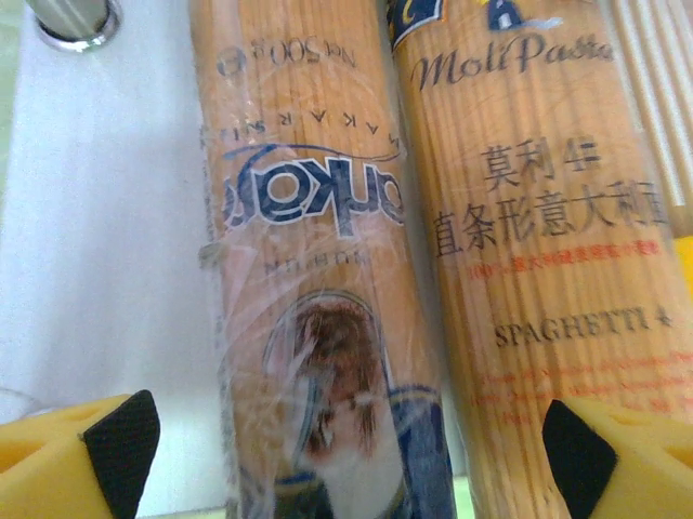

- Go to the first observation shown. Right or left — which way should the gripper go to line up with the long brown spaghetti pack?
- Right.
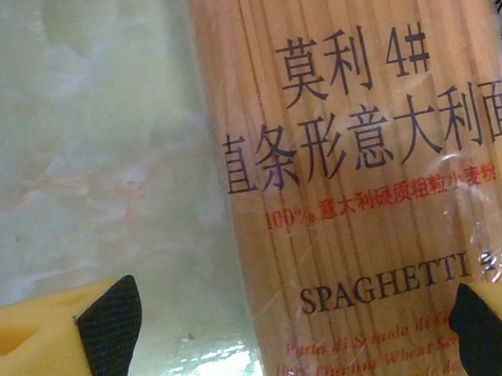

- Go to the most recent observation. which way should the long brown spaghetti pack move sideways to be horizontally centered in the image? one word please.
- Left.
